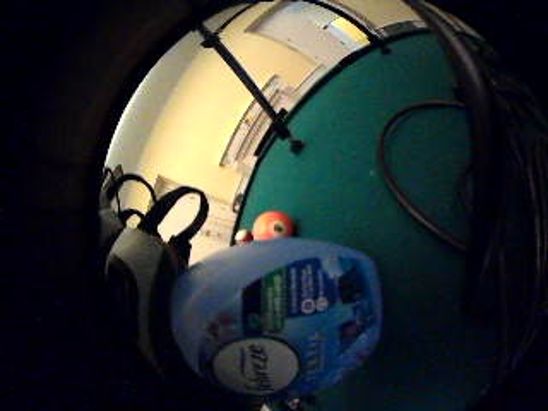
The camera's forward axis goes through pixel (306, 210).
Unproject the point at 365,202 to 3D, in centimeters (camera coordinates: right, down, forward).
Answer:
(5.4, -0.7, 11.4)

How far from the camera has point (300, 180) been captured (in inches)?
9.67

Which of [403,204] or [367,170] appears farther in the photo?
[367,170]

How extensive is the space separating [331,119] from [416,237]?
0.270 meters

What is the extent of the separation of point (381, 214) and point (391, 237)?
0.83 inches

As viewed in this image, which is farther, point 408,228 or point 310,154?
point 310,154

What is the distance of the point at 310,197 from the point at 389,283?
15.0cm

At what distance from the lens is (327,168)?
0.183 meters

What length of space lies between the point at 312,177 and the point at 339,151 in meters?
0.062

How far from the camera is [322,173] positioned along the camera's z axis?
19.0 cm

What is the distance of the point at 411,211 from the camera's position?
0.067 metres

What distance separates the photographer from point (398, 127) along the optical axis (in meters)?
0.098

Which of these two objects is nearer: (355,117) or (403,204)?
(403,204)

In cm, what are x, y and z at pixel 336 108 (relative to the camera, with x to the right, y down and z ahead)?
(6.5, -22.4, 23.4)

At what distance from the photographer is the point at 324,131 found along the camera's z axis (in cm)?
24.1

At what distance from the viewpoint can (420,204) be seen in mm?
70

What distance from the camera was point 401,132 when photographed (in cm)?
9.4

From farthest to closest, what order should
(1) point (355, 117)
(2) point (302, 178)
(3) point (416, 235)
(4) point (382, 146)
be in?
(2) point (302, 178)
(1) point (355, 117)
(4) point (382, 146)
(3) point (416, 235)

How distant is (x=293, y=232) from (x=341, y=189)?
0.099 metres

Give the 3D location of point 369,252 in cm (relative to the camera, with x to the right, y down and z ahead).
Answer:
(5.0, 3.4, 9.5)

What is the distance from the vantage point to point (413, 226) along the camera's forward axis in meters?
0.072

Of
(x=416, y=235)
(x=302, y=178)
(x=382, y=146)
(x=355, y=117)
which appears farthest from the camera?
(x=302, y=178)

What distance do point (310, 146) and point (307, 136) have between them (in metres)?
0.071
